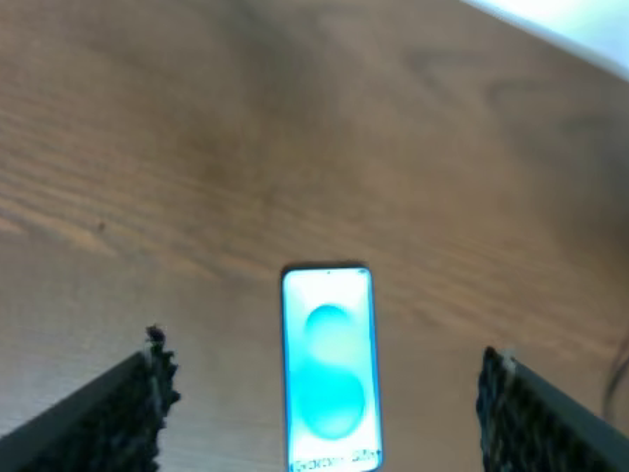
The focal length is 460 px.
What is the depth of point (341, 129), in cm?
40.5
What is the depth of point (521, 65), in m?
0.496
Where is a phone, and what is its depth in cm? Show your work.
Pixel: (332, 395)
Edge pixels: (284, 368), (377, 366)
Size in the image = √((377 − 284)² + (368 − 366)²) = 93 px
Real size ≈ 7.6 cm
Depth = focal length × real size / size in the image = 460 × 7.6 / 93 = 37.6 cm
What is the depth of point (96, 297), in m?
0.315
